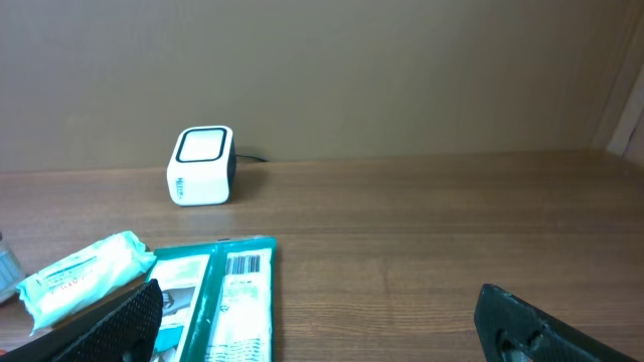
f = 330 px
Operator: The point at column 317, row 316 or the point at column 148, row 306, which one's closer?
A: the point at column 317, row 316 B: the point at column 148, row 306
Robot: B
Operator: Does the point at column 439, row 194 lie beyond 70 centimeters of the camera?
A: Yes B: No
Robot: B
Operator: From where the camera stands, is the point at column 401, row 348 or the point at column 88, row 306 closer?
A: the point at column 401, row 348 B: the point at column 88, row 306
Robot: A
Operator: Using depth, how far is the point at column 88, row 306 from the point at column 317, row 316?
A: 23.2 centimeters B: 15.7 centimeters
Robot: A
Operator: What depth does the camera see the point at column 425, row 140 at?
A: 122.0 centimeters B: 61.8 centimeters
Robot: B
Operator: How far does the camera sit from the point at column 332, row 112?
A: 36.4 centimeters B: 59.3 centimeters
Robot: B
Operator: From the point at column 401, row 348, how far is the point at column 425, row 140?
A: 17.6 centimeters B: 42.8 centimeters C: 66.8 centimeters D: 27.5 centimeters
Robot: B
